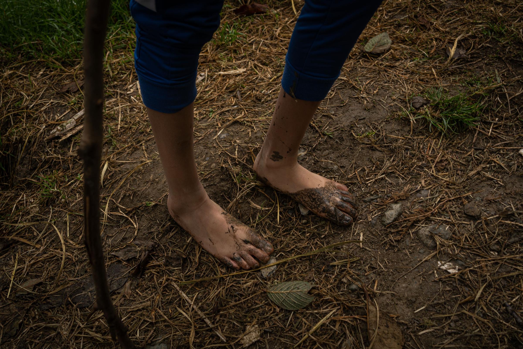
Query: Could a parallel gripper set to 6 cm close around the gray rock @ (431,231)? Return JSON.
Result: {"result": true}
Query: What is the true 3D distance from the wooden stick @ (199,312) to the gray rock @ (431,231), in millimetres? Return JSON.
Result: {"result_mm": 404}
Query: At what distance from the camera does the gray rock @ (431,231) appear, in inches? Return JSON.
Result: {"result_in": 24.9}
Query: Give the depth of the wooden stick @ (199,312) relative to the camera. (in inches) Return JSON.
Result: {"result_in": 22.6}
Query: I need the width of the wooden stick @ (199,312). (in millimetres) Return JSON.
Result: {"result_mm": 5}
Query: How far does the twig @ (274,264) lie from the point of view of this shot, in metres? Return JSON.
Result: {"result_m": 0.617}
